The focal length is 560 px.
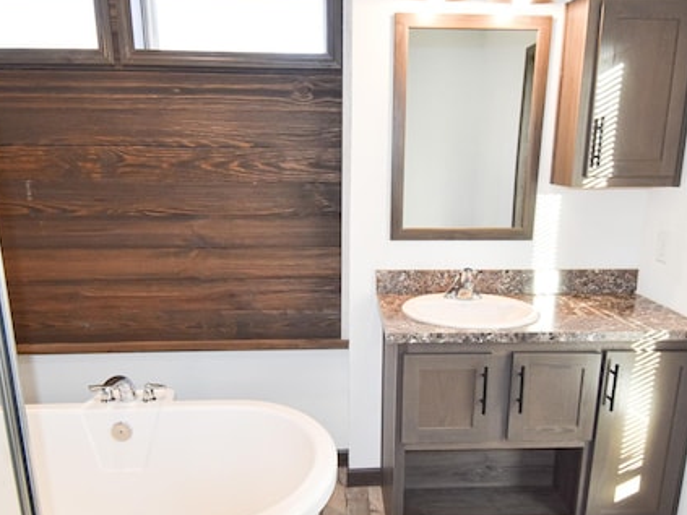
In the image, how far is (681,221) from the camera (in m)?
2.11

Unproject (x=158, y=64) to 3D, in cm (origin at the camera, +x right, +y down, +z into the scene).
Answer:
(-75, -78, 234)

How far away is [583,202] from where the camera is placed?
2.34 meters

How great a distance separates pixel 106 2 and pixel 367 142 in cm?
117

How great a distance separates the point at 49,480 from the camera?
7.39 ft

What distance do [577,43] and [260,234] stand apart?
58.1 inches

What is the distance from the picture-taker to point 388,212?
2.32 m

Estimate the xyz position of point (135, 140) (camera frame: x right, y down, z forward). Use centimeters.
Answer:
(-87, -49, 242)

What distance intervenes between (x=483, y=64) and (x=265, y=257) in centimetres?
123

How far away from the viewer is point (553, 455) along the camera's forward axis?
7.93 ft

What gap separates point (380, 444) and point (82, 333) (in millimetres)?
1452

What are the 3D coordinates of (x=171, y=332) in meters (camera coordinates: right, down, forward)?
(-0.79, 0.35, 2.60)

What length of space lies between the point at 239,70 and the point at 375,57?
0.59 metres

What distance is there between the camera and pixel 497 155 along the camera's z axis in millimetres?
2298

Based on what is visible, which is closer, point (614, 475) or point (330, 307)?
point (614, 475)

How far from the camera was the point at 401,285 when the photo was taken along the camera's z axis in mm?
2377

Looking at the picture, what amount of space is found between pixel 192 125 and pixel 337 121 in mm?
610

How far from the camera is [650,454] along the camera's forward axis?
201 centimetres

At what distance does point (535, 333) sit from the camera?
74.9 inches

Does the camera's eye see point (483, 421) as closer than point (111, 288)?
Yes

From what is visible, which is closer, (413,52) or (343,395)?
(413,52)
